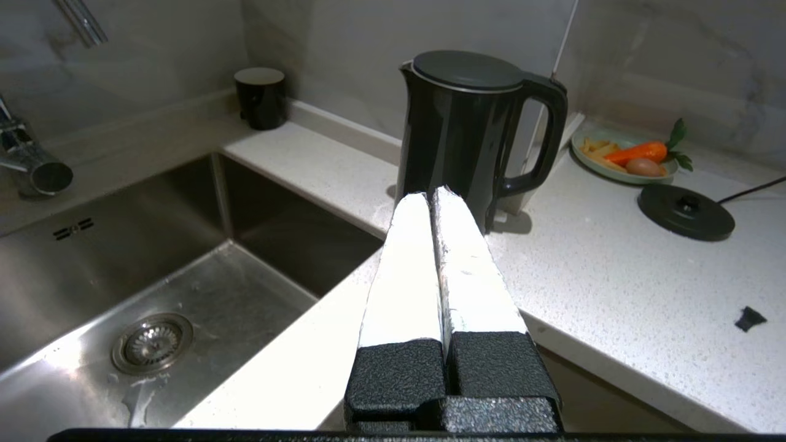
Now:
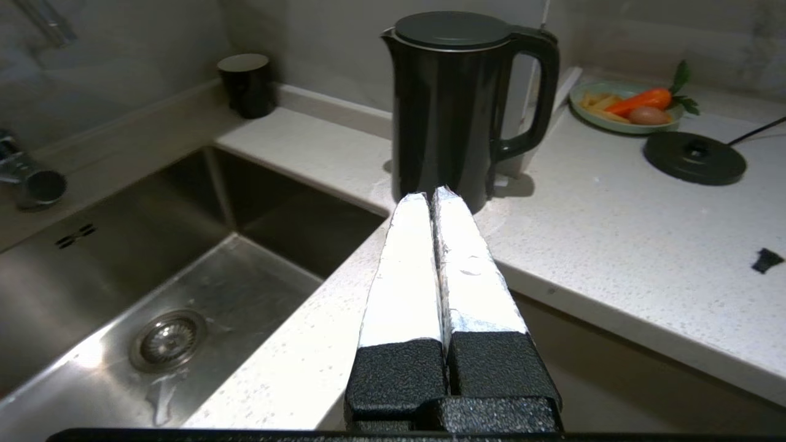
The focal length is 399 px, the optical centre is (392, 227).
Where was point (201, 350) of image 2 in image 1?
[185, 356]
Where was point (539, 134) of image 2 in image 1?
[542, 176]
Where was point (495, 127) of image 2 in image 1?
[500, 165]
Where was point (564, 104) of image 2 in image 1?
[565, 147]
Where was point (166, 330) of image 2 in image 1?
[150, 332]
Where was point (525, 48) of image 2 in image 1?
[535, 94]
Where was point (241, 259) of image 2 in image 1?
[234, 268]
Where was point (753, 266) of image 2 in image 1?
[736, 323]
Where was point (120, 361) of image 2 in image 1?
[100, 360]
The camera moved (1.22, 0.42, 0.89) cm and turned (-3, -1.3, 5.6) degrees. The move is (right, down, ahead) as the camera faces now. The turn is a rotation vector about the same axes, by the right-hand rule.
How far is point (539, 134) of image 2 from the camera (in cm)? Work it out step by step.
Same point in image 1: (542, 176)
Lens distortion: small
Corrected for the turn = (542, 176) rotated by (3, 1.3, -5.6) degrees = (547, 139)
Parallax in x = 547 - 539 = 8 px, too small to triangulate
Depth by eye ≈ 49.1 cm
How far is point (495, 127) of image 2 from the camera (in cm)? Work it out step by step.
Same point in image 1: (500, 165)
Lens distortion: small
Corrected for the turn = (500, 165) rotated by (3, 1.3, -5.6) degrees = (503, 132)
Parallax in x = 503 - 495 = 8 px, too small to triangulate
Depth by eye ≈ 48.3 cm
